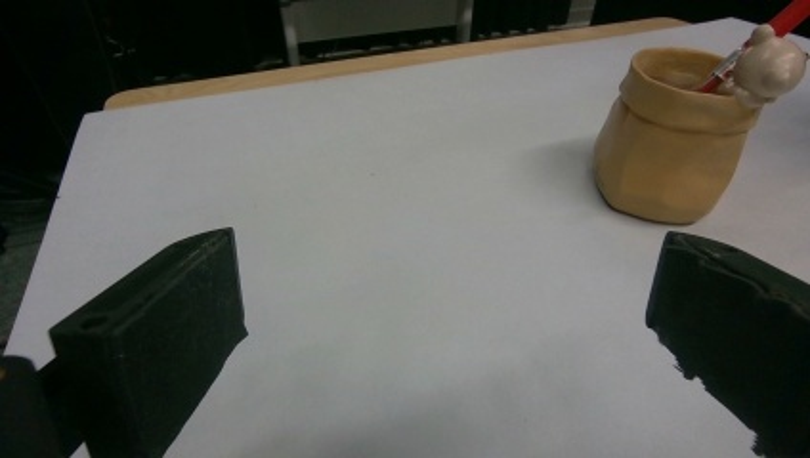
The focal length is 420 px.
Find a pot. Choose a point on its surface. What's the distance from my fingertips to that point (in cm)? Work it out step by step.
Where the fingertips would meet: pixel (440, 256), depth ≈ 11.4 cm
Pot: pixel (673, 138), depth ≈ 21.9 cm
Forward = object depth - fingertip depth = 21.9 - 11.4 = 10.5 cm
Right of the fingertips ≈ 13.3 cm
Down from the fingertips ≈ -5.6 cm
Straight-line distance = √(forward² + right² + down²) = √(10.5² + 13.3² + (-5.6)²) = 17.8 cm
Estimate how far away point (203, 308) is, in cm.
7.4
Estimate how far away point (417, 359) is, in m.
0.184
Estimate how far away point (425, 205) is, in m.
0.265
